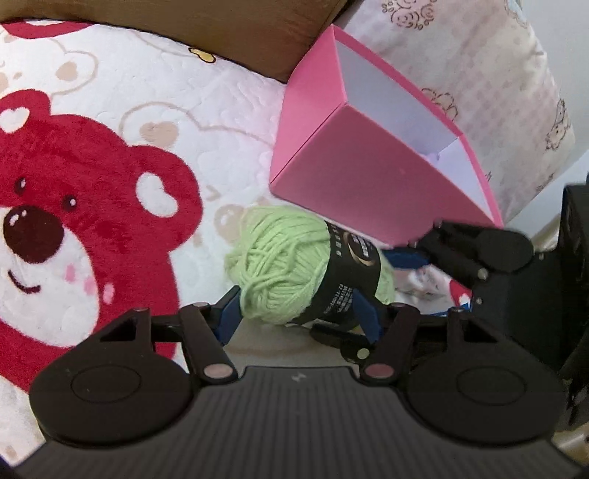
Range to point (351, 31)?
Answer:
30.5 centimeters
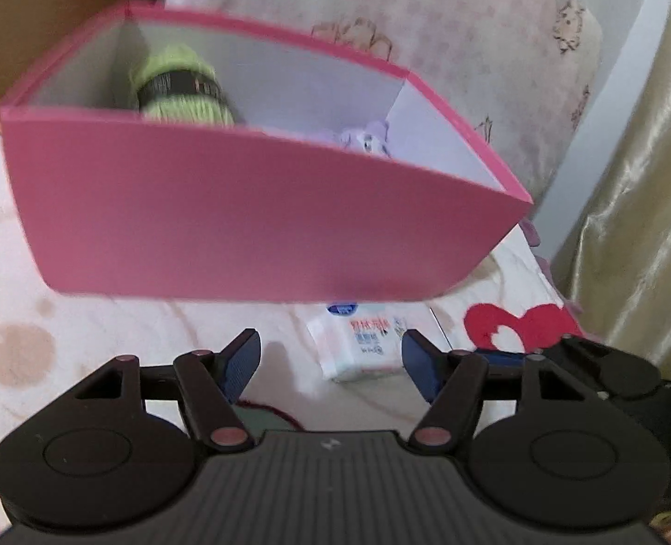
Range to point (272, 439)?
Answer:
6.1 centimeters
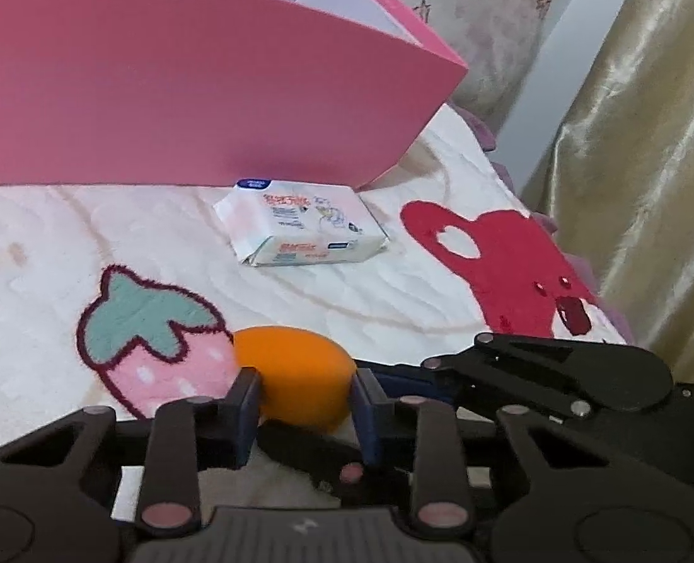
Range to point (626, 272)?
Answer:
67.9 centimeters
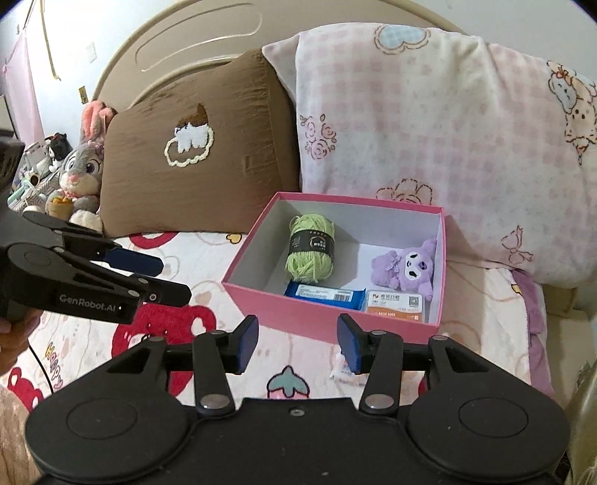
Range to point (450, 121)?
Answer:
31.0 centimeters
